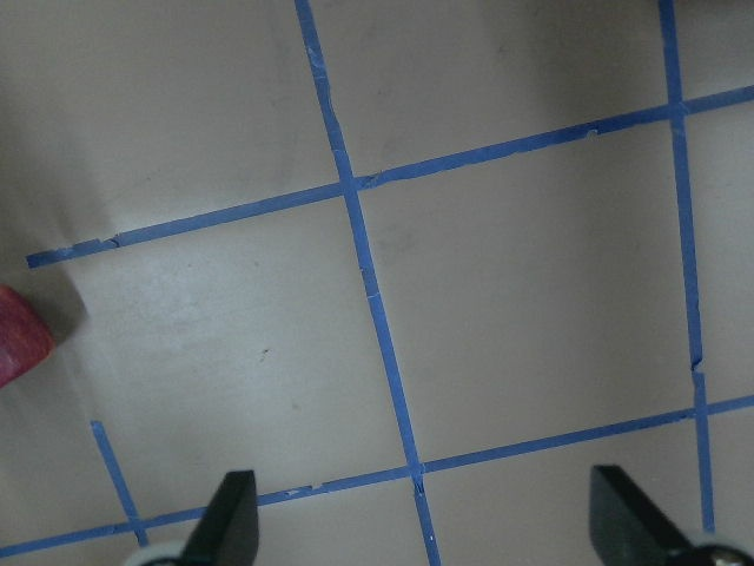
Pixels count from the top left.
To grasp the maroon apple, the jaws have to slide left.
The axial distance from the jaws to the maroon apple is 229 millimetres.
